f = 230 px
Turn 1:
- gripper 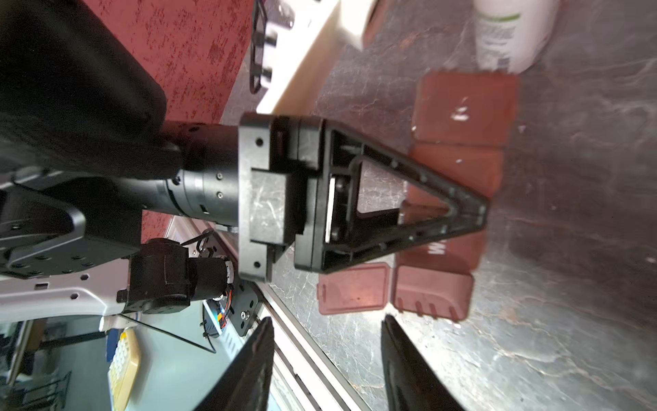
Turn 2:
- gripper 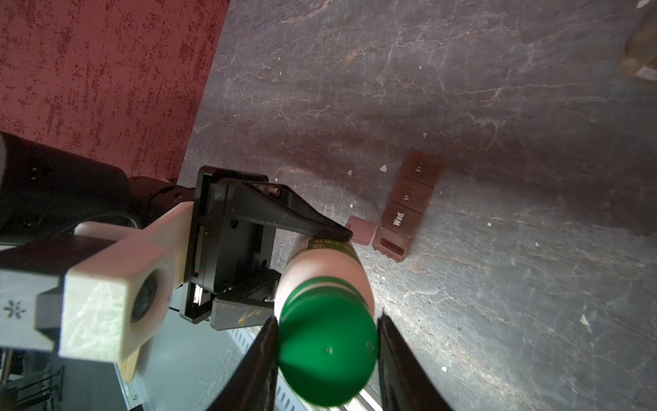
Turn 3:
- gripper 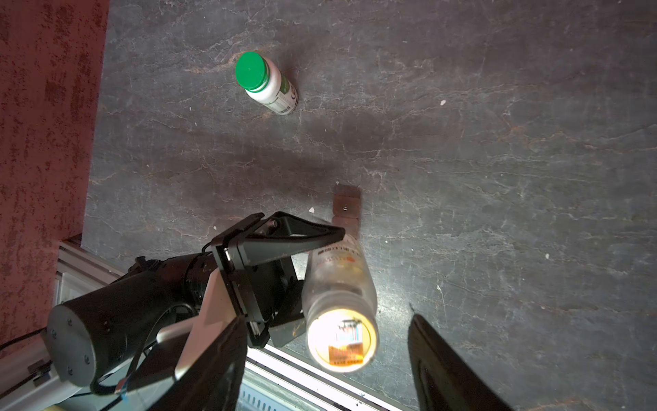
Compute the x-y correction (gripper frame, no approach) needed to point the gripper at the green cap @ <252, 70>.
3.3 inches left and 3.6 inches up.

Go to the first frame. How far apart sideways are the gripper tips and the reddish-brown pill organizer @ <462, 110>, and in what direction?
Estimate: 2.5 inches right.

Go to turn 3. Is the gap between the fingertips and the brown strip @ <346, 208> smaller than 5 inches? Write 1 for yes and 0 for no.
0

